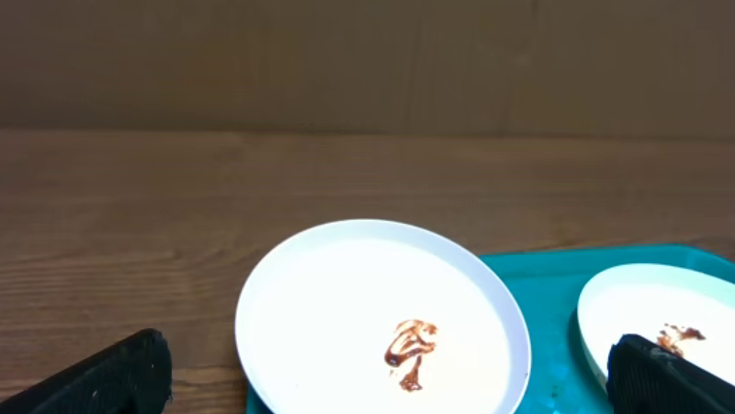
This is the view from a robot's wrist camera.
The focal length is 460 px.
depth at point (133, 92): 22 in.
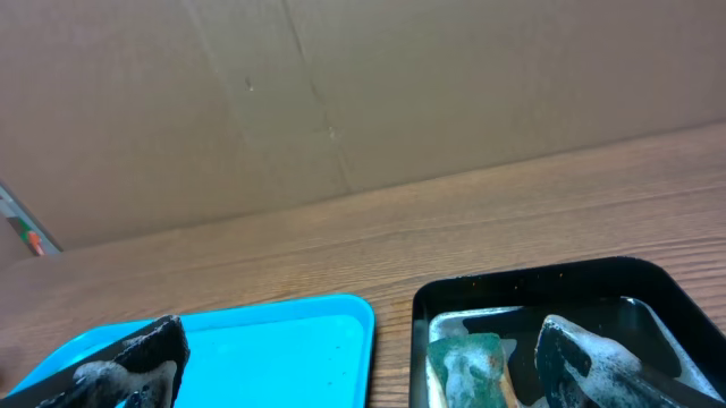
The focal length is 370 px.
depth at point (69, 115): 27 in.
